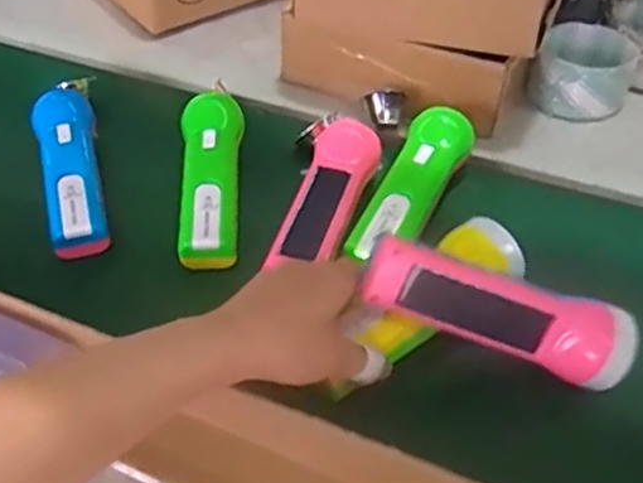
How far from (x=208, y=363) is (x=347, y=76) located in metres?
0.367

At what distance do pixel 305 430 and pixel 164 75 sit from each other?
1.451ft

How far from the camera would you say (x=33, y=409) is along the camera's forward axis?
0.302m

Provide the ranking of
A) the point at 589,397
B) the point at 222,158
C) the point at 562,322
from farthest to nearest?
the point at 222,158 → the point at 589,397 → the point at 562,322

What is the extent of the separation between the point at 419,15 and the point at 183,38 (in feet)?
0.885

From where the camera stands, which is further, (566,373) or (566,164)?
(566,164)

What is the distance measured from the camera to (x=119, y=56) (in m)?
0.743

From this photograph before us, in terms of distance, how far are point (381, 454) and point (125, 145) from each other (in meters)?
0.422

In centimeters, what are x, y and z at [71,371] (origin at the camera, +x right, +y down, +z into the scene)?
(-11.2, 5.8, 32.2)

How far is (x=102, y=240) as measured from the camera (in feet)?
1.793

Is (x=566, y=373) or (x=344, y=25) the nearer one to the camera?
(x=566, y=373)

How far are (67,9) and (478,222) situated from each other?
543 millimetres

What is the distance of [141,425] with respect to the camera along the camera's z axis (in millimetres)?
349

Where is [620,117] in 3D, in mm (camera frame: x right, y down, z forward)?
(258, -108, 670)

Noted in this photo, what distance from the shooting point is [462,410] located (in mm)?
537

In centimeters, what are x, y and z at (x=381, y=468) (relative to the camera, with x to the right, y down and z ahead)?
(3.1, 12.1, 40.2)

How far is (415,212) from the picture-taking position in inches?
21.89

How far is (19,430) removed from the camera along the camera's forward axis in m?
0.294

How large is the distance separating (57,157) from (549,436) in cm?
41.5

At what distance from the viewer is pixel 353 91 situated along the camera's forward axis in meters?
0.664

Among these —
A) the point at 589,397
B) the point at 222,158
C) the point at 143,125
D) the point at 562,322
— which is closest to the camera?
the point at 562,322

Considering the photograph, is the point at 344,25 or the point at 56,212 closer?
the point at 56,212

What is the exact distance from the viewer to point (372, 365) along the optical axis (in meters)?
0.439
